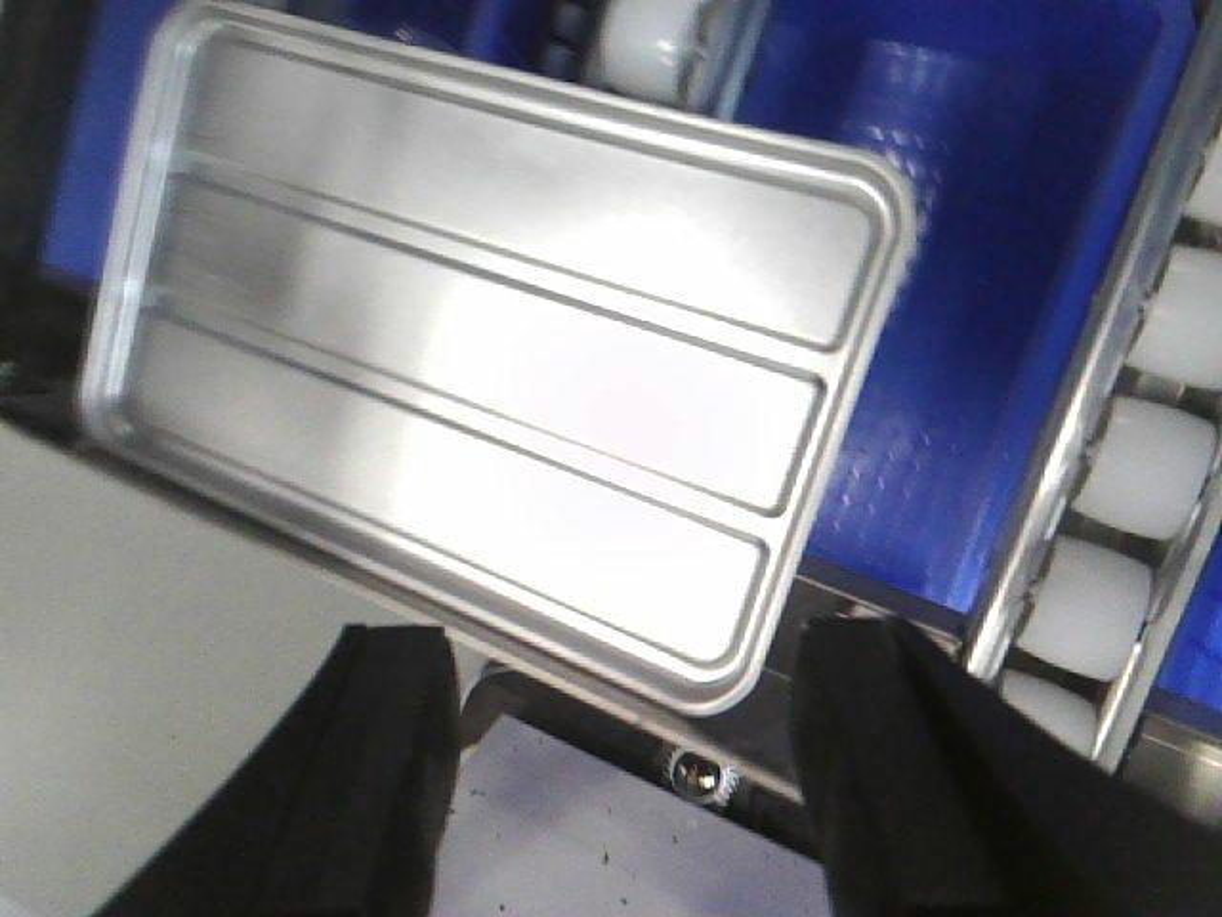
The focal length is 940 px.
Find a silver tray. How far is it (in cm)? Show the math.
Pixel: (520, 339)
Endpoints: (392, 582), (553, 83)
Span in the image = √((553 - 392)² + (582 - 83)²) = 524 px
Physical span ≈ 14.0 cm
Depth = focal length · physical span / span in the image = 940 · 14.0 / 524 = 25.1 cm
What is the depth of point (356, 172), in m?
0.27
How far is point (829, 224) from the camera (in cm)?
22.6
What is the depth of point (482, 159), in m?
0.26
